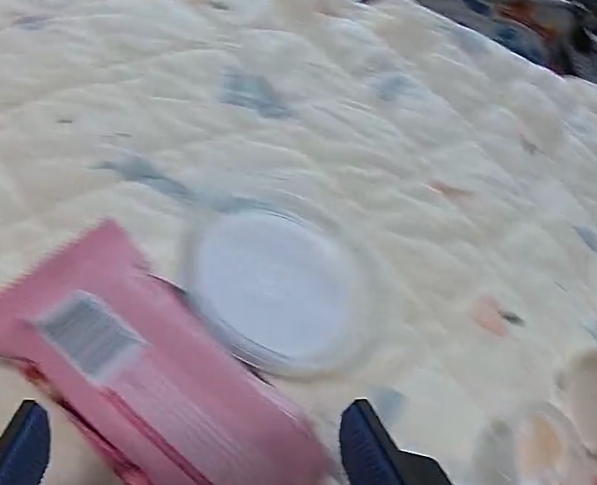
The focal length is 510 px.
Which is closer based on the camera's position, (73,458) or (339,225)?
(73,458)

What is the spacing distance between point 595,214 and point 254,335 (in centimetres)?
33.1

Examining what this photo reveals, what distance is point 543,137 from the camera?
1.343 feet

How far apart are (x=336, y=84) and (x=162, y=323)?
0.229 meters

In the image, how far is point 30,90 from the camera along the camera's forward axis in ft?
0.795

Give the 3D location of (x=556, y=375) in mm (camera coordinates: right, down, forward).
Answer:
(150, 70, 258)

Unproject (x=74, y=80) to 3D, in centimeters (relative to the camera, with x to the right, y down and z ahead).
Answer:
(-12.1, -9.4, 25.6)

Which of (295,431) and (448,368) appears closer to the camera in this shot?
(295,431)

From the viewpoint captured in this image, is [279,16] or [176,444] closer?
[176,444]

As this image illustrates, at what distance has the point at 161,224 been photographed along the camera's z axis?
0.220 meters

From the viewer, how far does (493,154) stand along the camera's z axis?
359mm

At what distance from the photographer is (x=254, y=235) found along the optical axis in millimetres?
234

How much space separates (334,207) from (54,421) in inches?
6.65

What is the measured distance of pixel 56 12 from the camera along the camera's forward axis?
0.288m

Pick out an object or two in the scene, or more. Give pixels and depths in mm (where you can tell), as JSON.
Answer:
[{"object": "clear cup", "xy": [537, 460]}, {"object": "white plastic lid", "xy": [276, 294], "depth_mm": 219}, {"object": "cream quilt", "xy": [27, 178], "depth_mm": 210}, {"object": "pink snack packet", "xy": [160, 385], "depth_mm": 148}]

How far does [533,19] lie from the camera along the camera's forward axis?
1.279 meters

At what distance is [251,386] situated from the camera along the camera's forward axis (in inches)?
6.32

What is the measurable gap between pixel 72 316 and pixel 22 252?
0.194 feet
